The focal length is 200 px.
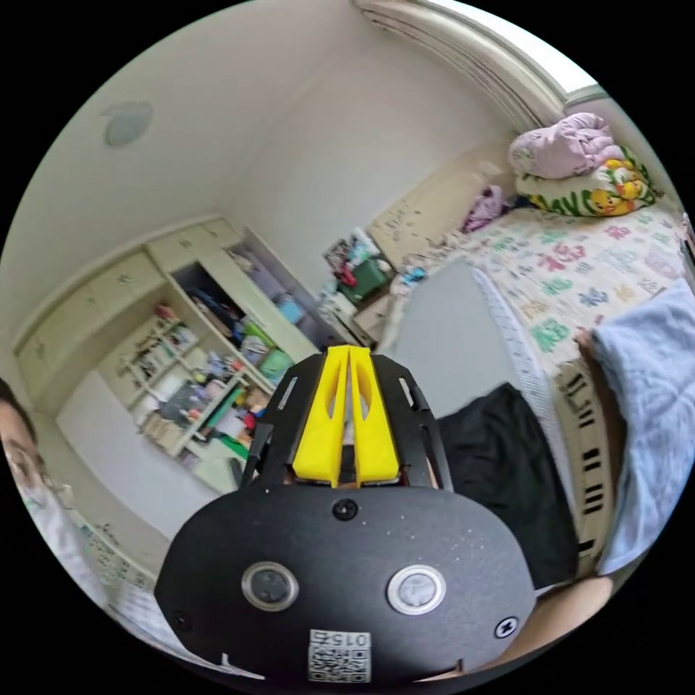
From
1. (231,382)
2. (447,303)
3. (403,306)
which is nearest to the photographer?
(447,303)

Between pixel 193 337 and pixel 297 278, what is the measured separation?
215.1 cm

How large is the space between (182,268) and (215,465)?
9.721 ft

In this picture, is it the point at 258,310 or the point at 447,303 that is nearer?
the point at 447,303

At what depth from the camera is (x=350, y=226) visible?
9.527 feet

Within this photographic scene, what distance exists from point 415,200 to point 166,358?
4.477m

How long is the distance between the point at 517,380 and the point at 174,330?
4.135 meters

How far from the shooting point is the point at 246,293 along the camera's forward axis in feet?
10.557

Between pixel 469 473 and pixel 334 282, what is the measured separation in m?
3.139

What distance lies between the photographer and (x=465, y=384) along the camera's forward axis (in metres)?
0.681

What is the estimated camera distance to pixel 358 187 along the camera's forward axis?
2481 millimetres

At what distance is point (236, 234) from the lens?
3375 mm

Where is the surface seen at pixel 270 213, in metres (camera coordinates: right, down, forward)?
(-1.423, -2.550, 3.068)

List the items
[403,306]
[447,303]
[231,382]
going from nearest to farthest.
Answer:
[447,303]
[403,306]
[231,382]

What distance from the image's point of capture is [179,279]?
2.531 metres

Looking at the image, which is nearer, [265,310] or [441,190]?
[441,190]

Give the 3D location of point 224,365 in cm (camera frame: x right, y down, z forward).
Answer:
(-200.9, 20.8, 294.7)

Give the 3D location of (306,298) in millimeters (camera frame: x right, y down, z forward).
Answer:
(-816, -1063, 3861)

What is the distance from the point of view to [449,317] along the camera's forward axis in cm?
111.0

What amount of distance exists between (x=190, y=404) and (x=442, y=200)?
4.603 metres

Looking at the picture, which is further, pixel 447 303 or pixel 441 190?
pixel 441 190

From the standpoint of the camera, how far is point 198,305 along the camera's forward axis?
2621 mm

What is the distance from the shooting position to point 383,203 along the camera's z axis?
2.532 m
